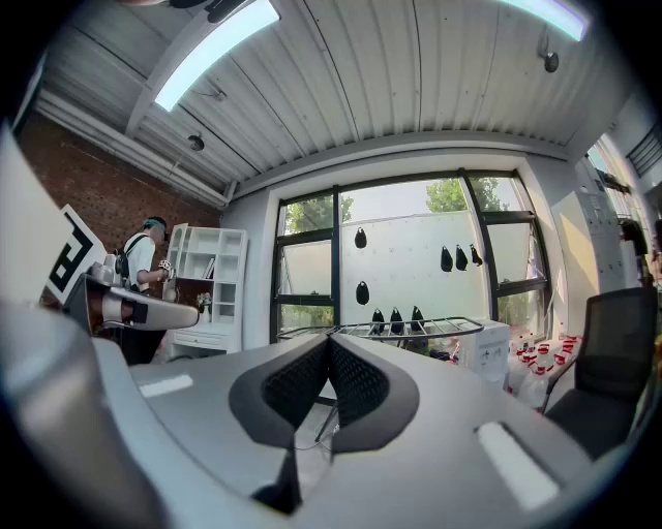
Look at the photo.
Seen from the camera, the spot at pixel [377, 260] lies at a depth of 1.7 m.
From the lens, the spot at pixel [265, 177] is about 2.0 m away.
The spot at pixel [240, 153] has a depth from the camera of 1.7 m.
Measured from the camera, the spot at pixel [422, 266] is 1.5 m away.
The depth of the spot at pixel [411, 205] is 1.7 m.
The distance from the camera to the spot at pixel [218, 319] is 1.6 m.
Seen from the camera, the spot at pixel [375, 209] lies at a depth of 1.9 m.
